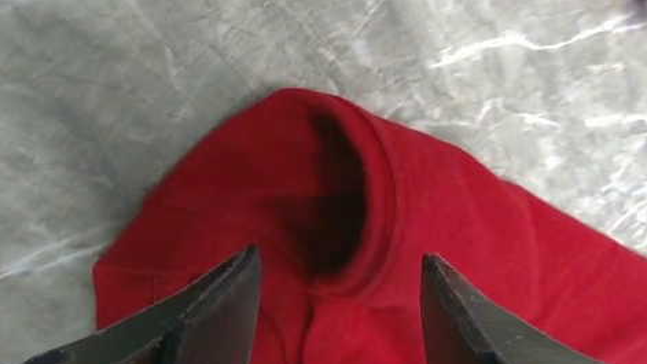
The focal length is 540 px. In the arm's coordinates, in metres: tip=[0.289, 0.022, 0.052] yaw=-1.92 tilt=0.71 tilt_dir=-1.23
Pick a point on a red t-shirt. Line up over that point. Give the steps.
Red t-shirt: pixel (342, 195)
Spot straight below the gripper: (289, 219)
Error right in the image ≈ 0.019 m
Error up in the image ≈ 0.005 m
Image right, in the arm's axes = (cos(yaw), sin(yaw)) = (cos(-1.92), sin(-1.92)) = (-0.342, -0.940)
Image up, in the arm's axes = (-sin(yaw), cos(yaw)) = (0.940, -0.342)
Move = error right * image right + error up * image up = 0.019 * (-0.342, -0.940) + 0.005 * (0.940, -0.342) = (-0.002, -0.020) m
New position = tip + move = (0.289, 0.022) + (-0.002, -0.020) = (0.287, 0.002) m
Length of the move = sqrt((-0.002)^2 + (-0.020)^2) = 0.02010 m
Lined up before moving (within 0.02 m)? 0.02010 >= 0.02, so no
